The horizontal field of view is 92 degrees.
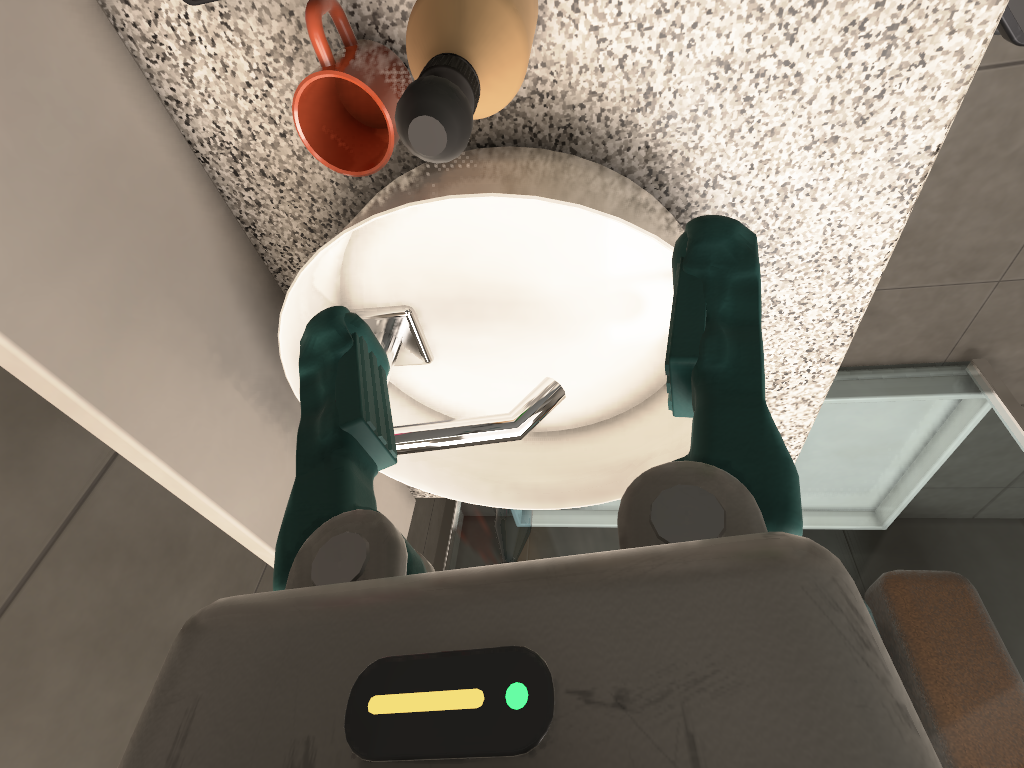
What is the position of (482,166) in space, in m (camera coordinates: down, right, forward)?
(-0.180, -0.024, 0.411)

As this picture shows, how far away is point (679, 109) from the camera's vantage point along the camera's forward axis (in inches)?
16.52

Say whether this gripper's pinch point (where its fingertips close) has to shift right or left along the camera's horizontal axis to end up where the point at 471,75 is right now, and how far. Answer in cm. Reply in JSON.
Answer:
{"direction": "left", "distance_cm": 2.2}

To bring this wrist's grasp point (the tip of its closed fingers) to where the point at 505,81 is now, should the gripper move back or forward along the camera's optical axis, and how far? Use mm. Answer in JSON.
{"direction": "forward", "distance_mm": 170}

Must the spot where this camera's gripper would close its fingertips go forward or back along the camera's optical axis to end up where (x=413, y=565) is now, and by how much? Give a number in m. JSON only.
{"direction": "back", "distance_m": 0.044}

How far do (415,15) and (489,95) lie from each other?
0.198ft

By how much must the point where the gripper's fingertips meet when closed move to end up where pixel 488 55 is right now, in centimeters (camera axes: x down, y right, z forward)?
(-15.9, -1.4, 15.0)

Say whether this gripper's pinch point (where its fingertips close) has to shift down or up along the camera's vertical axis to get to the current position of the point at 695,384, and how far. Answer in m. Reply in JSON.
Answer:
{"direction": "down", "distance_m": 0.021}

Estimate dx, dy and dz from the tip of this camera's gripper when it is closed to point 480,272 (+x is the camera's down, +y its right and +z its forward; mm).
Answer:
(-104, -36, 431)

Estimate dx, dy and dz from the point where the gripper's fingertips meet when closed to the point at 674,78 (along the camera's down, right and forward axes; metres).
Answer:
(-0.228, 0.131, 0.281)

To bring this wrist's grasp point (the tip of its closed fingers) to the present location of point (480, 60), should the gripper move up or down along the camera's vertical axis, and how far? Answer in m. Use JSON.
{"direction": "up", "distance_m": 0.154}

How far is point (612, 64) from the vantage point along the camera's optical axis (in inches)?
15.72

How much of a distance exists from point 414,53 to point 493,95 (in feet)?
0.164

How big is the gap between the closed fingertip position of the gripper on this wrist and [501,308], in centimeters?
47.3

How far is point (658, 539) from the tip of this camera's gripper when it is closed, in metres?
0.073

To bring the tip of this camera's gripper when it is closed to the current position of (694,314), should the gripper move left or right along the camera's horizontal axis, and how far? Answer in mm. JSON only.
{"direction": "right", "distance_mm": 32}

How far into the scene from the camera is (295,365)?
1.758 feet

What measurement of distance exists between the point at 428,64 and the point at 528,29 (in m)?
0.095

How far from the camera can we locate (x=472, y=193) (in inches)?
14.00

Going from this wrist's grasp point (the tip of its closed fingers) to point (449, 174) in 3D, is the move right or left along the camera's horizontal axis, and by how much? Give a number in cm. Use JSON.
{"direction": "left", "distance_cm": 5.3}
